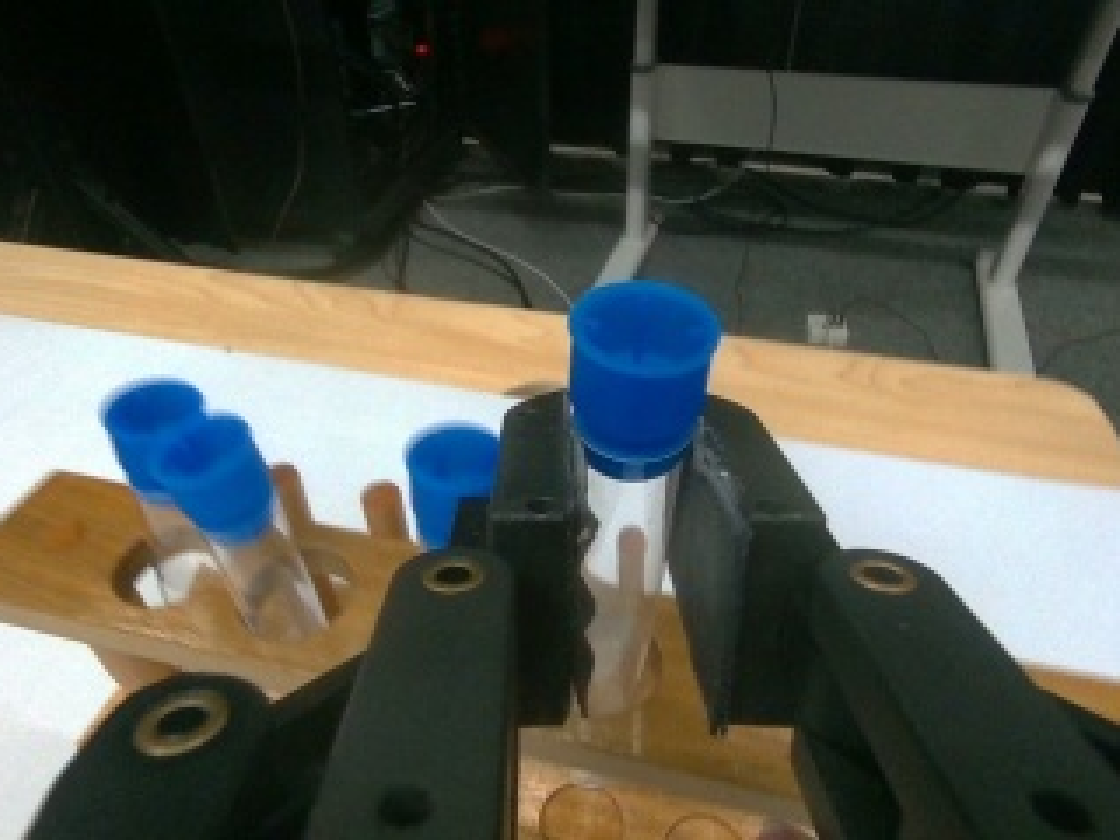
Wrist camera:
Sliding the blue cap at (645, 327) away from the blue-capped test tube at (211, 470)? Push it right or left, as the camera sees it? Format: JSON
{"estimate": "right"}
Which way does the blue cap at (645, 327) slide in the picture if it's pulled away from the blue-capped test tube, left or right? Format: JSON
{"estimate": "right"}
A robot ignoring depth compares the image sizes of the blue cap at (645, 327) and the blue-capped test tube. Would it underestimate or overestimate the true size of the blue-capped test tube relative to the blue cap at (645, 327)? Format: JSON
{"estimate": "underestimate"}
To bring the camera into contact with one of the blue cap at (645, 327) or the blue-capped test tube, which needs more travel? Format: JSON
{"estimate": "the blue-capped test tube"}
